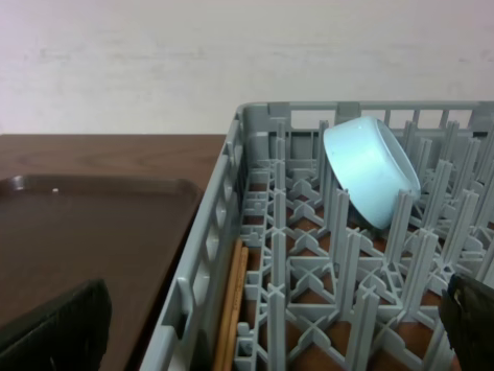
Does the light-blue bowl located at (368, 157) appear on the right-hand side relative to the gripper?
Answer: Yep
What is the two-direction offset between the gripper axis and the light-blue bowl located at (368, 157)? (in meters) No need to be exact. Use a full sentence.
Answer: To center the light-blue bowl located at (368, 157) on the tool axis, the gripper moves 0.08 m right and 0.03 m down.
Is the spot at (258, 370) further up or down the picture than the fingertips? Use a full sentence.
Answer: In the picture, the spot at (258, 370) appears further down.
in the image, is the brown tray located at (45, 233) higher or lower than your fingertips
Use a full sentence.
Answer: In the image, the brown tray located at (45, 233) appears higher than the fingertips.
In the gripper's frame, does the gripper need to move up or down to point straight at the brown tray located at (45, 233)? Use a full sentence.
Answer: To aim directly at the brown tray located at (45, 233), the end effector must shift, in its own frame, down.
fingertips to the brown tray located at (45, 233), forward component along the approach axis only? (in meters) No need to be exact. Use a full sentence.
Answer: To be level with the brown tray, the gripper must still advance 0.25 m.
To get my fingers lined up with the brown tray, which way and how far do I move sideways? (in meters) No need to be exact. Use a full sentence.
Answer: The side-to-side move that centers the gripper on the brown tray is 0.26 m left.
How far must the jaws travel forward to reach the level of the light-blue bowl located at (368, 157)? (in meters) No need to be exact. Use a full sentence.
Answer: The forward offset of the light-blue bowl located at (368, 157) from the gripper's fingertips along the gripper's pointing direction is 0.21 m.
